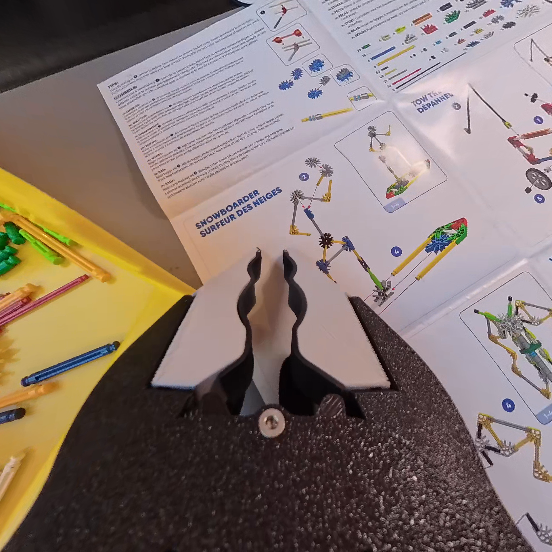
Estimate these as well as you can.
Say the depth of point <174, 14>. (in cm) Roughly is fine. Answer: 20 centimeters
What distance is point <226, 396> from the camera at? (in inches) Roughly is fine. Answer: 3 inches
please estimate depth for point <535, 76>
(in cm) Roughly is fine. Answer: 18 centimeters
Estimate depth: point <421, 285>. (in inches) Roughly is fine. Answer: 6 inches
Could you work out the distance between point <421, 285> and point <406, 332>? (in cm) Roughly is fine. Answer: 3 centimeters
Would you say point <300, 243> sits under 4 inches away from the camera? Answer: no
